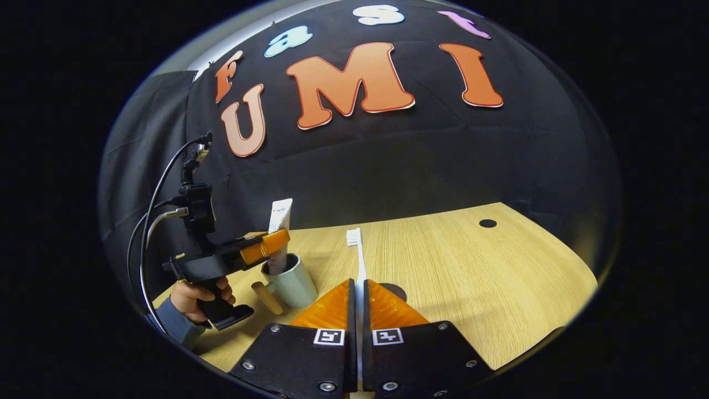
Let me know the depth of the cup seen at (291, 282).
9.6 inches.
Do you think the wooden counter seen at (471, 277) or point (431, 143) is closer to the camera?
The wooden counter seen at (471, 277).
Point (254, 249) vs point (307, 337): how much deeper into the scene is the first?
5.4 inches.
How far is the tan handle seen at (266, 296) from where the picture was taken?
8.7 inches.
How far away does point (325, 162) sit from the point where this was shot?
21.1 inches.
distance camera point (261, 136)
21.6 inches.
distance from camera to point (242, 284)?
13.8 inches.
